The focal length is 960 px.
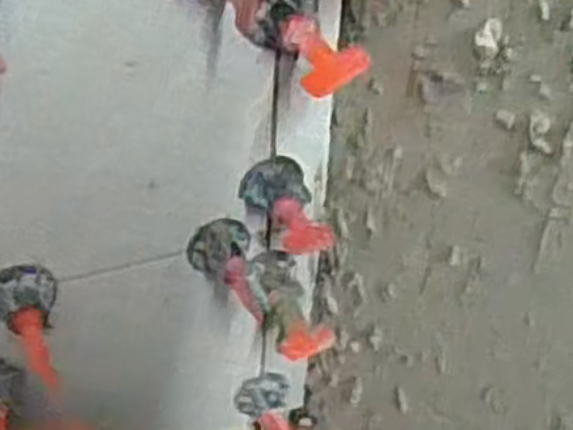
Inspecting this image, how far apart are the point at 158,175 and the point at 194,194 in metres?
0.02

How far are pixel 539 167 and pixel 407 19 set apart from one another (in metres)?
0.09

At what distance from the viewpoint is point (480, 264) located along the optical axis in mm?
354

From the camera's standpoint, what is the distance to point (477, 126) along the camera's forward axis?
334 millimetres

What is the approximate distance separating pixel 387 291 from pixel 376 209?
3.9cm

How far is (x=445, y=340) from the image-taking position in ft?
1.29

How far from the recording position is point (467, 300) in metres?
0.36

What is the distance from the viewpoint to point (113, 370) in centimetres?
49.0

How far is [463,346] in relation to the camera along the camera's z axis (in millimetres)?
379

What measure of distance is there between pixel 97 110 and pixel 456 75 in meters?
0.15

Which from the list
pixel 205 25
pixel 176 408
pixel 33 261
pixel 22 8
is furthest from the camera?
pixel 176 408

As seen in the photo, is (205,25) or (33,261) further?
(33,261)

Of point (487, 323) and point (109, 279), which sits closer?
point (487, 323)

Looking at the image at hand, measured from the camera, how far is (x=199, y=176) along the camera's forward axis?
437 mm

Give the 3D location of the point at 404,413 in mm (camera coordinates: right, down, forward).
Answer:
(55, 93, 449)

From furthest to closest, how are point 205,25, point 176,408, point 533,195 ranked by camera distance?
point 176,408, point 205,25, point 533,195

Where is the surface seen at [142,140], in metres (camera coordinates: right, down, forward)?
(-0.062, -0.032, 0.412)

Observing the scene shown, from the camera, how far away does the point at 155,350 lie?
19.60 inches

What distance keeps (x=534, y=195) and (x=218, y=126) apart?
160 mm

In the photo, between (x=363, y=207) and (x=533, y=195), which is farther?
(x=363, y=207)

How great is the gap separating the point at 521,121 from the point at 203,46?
14.2 centimetres

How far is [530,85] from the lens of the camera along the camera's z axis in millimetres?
301

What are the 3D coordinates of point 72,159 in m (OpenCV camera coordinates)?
(-0.091, -0.024, 0.404)
